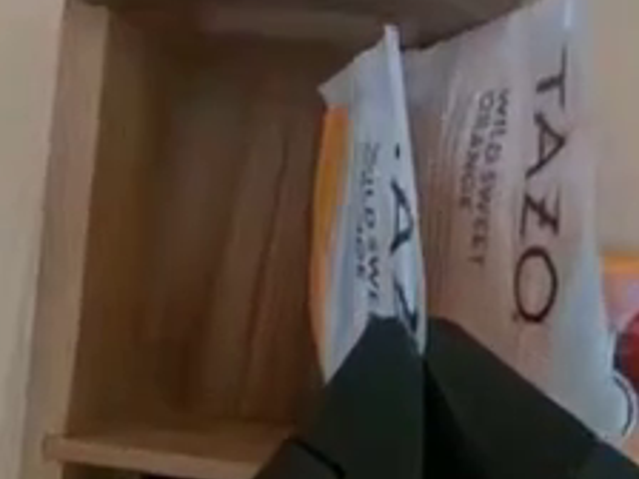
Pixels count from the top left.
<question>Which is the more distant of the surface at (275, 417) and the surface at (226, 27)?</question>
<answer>the surface at (275, 417)</answer>
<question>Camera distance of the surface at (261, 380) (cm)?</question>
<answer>19.4 centimeters</answer>
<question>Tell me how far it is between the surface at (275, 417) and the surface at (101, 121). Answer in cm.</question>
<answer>7.5 centimeters</answer>
